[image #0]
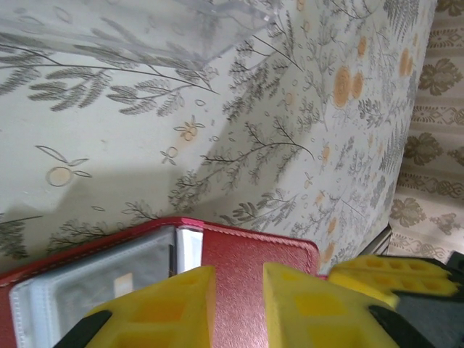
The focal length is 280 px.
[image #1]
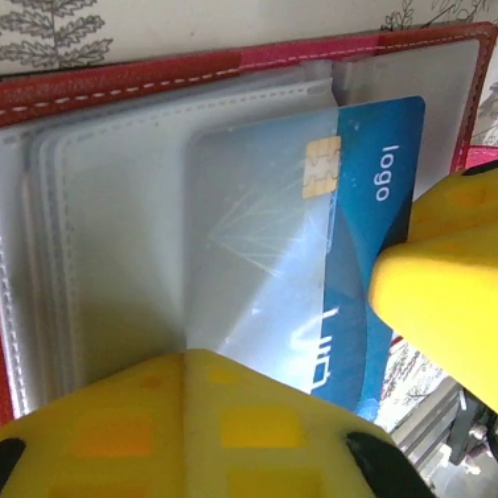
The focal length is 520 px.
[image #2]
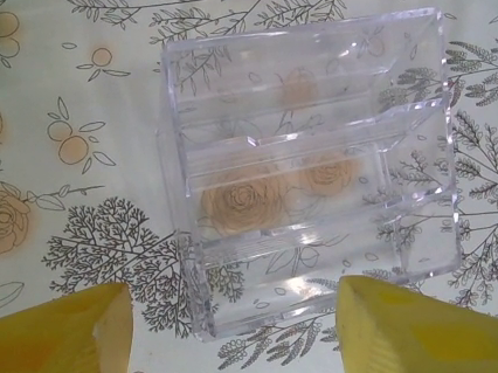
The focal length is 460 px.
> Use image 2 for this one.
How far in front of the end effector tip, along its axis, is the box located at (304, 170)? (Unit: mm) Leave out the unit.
117
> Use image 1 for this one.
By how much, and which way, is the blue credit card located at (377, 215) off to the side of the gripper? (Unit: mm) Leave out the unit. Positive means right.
40
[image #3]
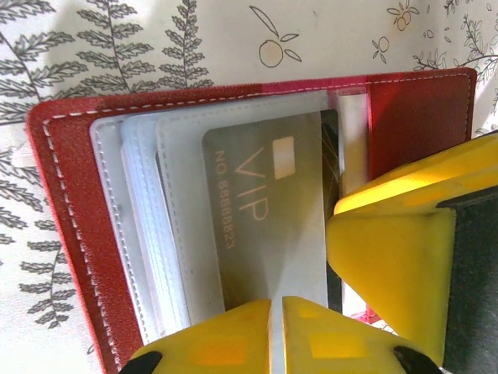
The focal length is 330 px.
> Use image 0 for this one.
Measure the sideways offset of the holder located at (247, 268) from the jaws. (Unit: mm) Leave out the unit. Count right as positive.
4
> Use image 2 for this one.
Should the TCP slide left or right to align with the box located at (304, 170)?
right
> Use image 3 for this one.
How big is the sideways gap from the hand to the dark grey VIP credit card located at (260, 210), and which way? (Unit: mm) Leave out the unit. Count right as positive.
-5
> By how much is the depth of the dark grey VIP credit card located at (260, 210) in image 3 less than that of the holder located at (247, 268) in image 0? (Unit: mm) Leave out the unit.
46
